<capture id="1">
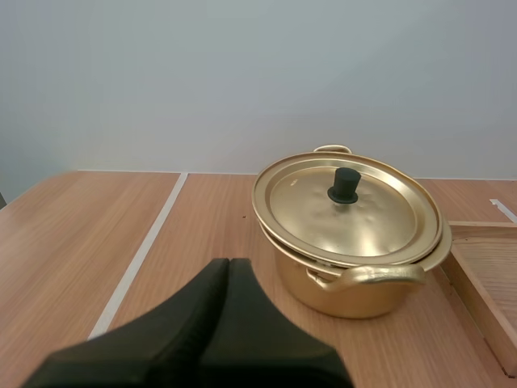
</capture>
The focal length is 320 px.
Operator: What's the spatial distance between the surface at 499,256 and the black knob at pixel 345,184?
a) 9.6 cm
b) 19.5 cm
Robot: b) 19.5 cm
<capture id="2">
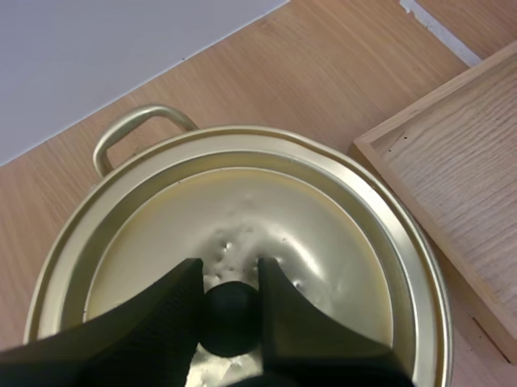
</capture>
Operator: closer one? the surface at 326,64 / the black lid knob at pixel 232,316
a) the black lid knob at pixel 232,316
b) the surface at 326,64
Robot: a) the black lid knob at pixel 232,316
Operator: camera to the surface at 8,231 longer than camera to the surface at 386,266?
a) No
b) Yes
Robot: b) Yes
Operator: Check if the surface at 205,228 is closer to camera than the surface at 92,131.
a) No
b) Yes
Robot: b) Yes
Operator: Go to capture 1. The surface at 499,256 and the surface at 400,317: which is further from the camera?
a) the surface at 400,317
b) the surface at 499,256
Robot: b) the surface at 499,256
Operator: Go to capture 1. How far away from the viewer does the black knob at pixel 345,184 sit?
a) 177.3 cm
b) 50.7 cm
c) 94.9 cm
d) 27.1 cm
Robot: d) 27.1 cm
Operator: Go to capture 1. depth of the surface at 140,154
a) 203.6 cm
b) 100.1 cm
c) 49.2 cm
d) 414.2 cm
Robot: c) 49.2 cm
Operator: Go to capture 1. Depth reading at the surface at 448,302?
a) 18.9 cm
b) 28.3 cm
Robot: b) 28.3 cm
